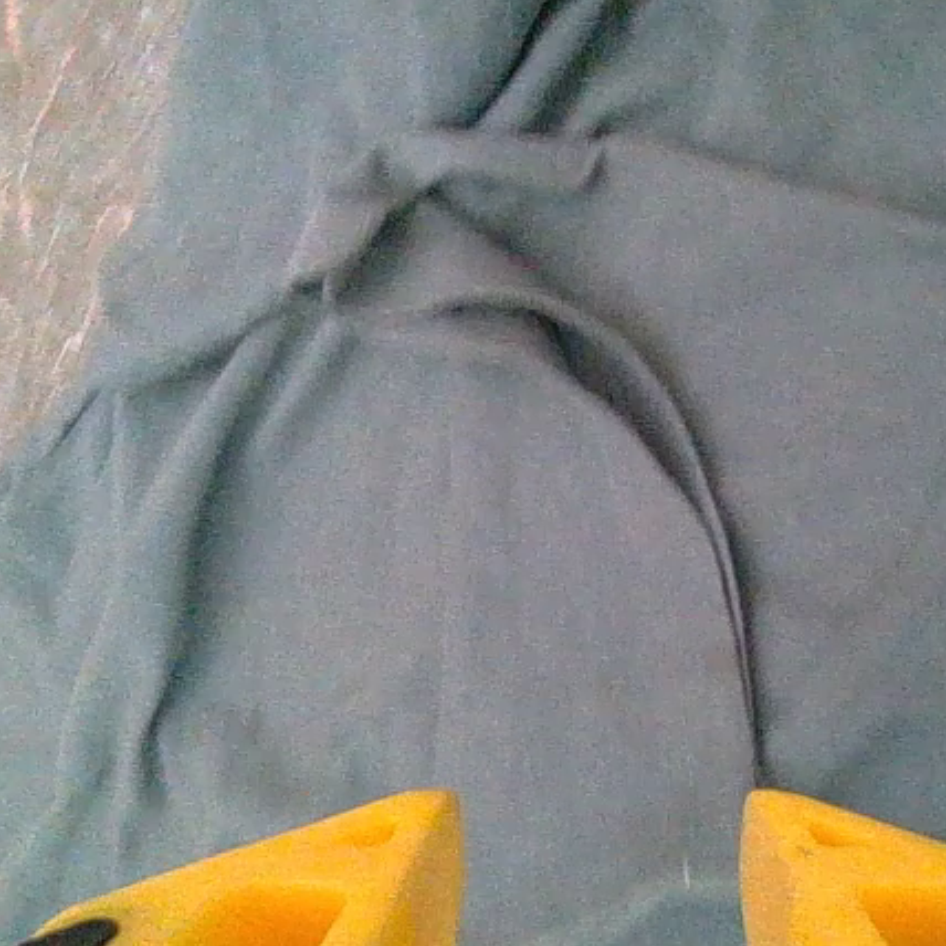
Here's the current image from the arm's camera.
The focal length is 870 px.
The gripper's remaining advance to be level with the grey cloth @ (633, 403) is 123 mm.
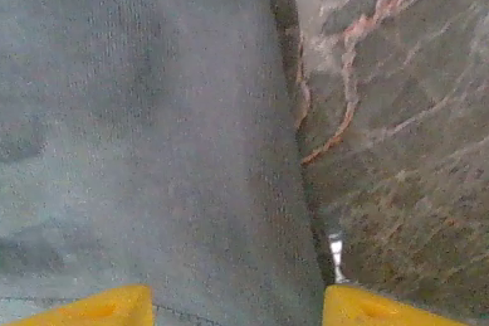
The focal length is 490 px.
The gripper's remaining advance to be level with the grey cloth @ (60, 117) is 28 mm.
